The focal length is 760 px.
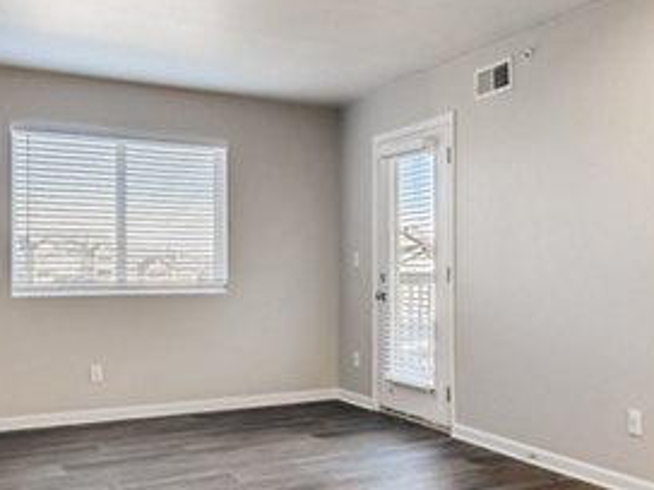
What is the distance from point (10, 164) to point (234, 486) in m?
2.94

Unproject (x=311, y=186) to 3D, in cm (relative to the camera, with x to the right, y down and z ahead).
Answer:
(-12, -49, 653)

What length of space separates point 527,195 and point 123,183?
3055 millimetres

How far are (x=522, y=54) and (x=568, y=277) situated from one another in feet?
4.48

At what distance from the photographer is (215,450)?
4749 millimetres

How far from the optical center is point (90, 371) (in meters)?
5.71

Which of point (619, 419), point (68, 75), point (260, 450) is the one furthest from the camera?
point (68, 75)

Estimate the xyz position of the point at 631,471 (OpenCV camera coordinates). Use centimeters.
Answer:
(152, 113, 366)

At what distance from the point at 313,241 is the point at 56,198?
2.04 m

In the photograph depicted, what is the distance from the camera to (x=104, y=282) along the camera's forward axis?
579cm

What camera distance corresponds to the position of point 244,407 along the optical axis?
243 inches

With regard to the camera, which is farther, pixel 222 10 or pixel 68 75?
pixel 68 75

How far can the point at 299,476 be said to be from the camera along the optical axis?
4.10 metres

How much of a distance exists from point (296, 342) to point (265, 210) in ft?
3.73

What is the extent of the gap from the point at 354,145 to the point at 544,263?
2512 millimetres

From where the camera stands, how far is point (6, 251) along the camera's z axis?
5492mm

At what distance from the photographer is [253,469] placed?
4.28 meters

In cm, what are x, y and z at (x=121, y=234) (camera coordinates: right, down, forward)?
(-152, -7, 586)

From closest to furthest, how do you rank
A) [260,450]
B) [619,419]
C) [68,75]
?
[619,419] < [260,450] < [68,75]

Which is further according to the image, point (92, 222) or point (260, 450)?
point (92, 222)

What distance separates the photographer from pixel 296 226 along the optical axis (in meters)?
6.48

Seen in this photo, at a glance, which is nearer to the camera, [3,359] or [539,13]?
[539,13]

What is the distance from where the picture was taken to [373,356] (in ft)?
19.7
